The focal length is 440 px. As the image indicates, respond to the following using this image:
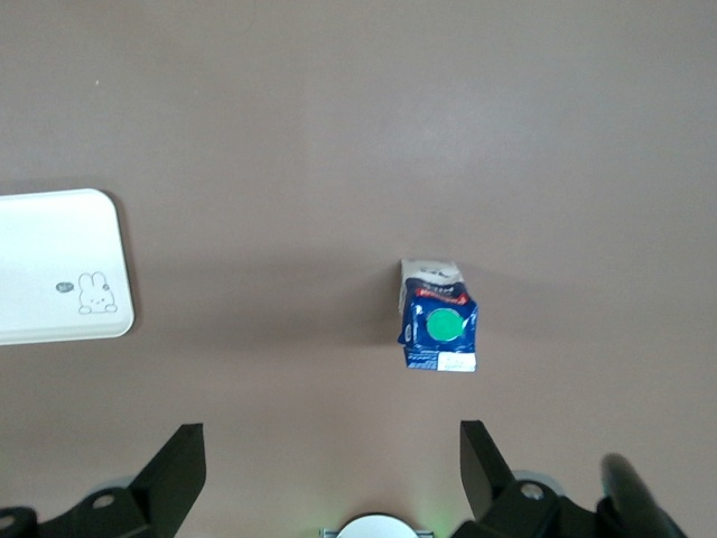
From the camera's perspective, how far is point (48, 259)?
2.076 feet

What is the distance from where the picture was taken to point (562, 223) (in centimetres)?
60.6

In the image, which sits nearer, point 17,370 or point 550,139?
point 550,139

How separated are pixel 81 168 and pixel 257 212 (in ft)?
0.849

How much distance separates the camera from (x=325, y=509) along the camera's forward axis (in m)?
0.701

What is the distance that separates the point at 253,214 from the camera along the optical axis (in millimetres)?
617

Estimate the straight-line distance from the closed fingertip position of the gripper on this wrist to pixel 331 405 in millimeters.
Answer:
525

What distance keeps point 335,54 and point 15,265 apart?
0.558m

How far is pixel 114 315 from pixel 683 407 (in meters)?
0.869

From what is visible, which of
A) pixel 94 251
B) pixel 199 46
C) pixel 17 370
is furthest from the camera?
pixel 17 370

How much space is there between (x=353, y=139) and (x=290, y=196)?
118 mm

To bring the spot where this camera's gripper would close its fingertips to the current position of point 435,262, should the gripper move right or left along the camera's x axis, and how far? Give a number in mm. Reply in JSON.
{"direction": "right", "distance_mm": 116}

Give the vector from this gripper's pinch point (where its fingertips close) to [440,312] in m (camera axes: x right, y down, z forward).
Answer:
(0.090, -0.019, 0.268)

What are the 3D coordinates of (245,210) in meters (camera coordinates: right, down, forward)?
(-0.164, -0.086, 0.617)

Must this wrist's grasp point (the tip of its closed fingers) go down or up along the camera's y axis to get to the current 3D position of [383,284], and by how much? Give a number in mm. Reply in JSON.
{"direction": "up", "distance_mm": 40}

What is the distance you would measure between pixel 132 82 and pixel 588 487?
0.907 m

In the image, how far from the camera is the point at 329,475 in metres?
0.689

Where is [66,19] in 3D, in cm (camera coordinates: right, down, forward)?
(-39.6, -33.8, 57.8)

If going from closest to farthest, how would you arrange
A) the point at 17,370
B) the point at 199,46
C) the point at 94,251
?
the point at 199,46, the point at 94,251, the point at 17,370

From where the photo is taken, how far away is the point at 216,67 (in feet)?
1.913

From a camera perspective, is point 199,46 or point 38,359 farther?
point 38,359

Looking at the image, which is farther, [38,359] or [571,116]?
[38,359]

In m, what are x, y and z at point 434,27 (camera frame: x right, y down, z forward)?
(0.096, -0.320, 0.566)

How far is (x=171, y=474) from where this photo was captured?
12.3cm

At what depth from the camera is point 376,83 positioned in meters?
0.581

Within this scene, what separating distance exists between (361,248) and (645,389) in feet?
1.569

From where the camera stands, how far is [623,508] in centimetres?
9.4
